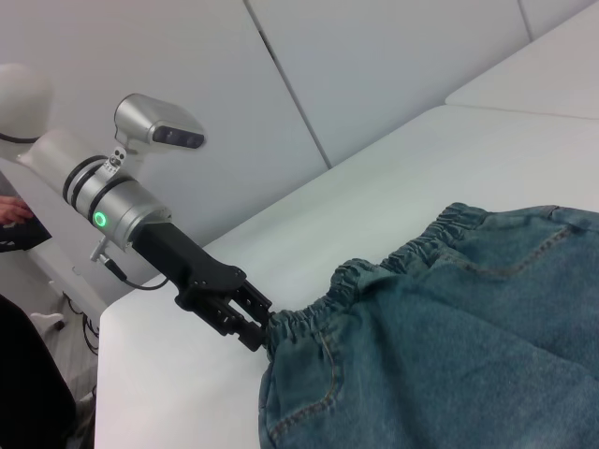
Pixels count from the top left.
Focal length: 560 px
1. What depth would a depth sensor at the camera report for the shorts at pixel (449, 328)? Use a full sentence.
The picture puts the shorts at pixel (449, 328) at a depth of 16.0 in.
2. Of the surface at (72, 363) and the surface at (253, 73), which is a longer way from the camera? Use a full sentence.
Comparing how far the surface at (72, 363) and the surface at (253, 73) are from the camera, the farther is the surface at (72, 363).
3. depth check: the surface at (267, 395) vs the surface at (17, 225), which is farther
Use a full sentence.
Between the surface at (267, 395) and the surface at (17, 225), the greater distance from the camera belongs to the surface at (17, 225).
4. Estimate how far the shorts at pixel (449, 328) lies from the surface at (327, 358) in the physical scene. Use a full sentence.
Measured in 3D, the distance from the surface at (327, 358) to the shorts at pixel (449, 328) is 4.0 in.
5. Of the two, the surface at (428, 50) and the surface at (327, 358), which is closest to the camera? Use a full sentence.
Between the surface at (428, 50) and the surface at (327, 358), the lens is nearest to the surface at (327, 358).
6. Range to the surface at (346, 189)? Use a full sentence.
The scene depth at the surface at (346, 189) is 29.8 in.
